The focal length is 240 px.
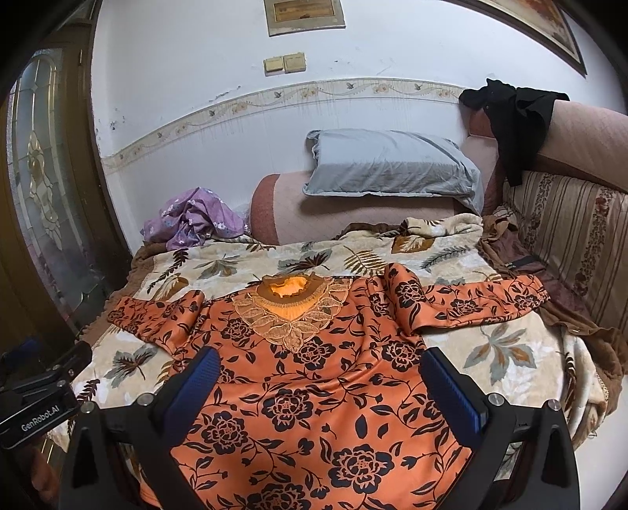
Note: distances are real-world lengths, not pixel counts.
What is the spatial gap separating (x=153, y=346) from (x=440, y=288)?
2.174 feet

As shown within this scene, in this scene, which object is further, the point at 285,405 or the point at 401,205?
the point at 401,205

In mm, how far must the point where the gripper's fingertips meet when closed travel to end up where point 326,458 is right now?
225

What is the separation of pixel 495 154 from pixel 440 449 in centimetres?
94.2

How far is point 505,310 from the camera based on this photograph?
1.308ft

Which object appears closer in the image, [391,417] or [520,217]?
[391,417]

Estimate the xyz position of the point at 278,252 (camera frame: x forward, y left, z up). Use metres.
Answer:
(0.745, 0.125, 0.075)

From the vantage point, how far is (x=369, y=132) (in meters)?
0.79

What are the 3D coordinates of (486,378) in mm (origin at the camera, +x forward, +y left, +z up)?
(298, -275, -166)

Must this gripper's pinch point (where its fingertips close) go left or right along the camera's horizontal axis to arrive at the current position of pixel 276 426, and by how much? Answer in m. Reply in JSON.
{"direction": "left", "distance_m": 0.059}

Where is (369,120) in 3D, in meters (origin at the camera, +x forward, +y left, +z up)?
(0.843, -0.212, 0.652)

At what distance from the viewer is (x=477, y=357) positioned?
33.9 centimetres

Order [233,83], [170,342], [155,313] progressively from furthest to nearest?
[233,83]
[155,313]
[170,342]

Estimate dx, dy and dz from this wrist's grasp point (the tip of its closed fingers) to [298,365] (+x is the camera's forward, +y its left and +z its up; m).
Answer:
(0.260, 0.036, -0.115)

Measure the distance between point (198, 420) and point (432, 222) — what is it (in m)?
0.81

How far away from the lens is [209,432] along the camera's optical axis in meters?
0.28

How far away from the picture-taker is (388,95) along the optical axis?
776 millimetres

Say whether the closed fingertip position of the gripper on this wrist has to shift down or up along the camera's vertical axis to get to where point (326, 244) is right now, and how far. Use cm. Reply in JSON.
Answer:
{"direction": "up", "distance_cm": 13.3}

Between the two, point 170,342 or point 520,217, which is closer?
point 170,342

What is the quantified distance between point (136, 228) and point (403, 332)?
4.657 feet

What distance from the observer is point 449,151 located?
0.67 meters

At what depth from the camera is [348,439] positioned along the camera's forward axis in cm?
26.1

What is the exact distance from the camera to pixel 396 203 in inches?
28.77

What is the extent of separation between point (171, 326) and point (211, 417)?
224mm

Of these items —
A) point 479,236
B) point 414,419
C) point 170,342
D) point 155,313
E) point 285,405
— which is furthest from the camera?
point 479,236

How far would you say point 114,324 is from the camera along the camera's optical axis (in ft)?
1.69

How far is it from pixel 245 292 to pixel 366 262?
1.063 ft
